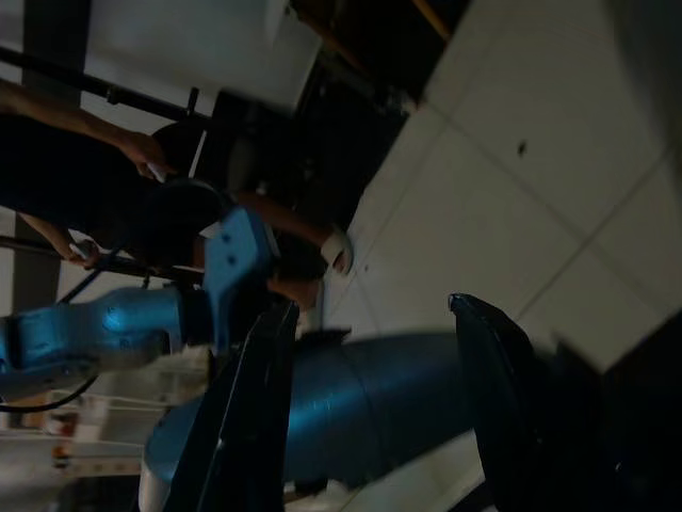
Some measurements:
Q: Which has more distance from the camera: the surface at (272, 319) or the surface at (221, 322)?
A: The surface at (221, 322).
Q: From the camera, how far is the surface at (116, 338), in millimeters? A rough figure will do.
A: 321 mm.
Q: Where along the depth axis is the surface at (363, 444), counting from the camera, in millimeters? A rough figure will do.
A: 304 mm.
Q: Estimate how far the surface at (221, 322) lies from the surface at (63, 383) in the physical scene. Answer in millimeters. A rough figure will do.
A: 135 mm.
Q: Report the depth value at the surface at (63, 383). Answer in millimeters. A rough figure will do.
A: 324 mm.
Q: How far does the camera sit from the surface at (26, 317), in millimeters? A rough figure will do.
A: 326 mm.
